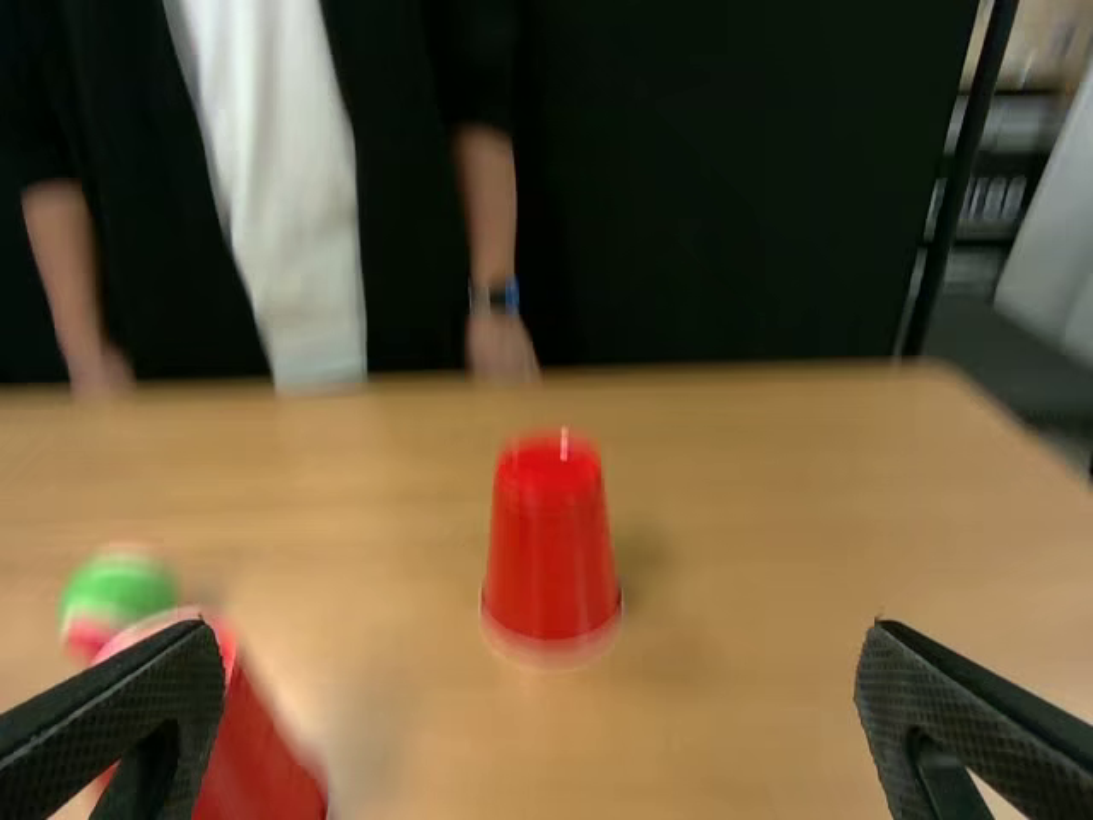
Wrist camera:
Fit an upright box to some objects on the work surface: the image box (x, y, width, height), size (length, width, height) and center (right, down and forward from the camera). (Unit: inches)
1. red plastic cup: [482, 430, 140, 228]; [2.9, 2.7, 4.5]; [0.1, 3.5, 15.9] in

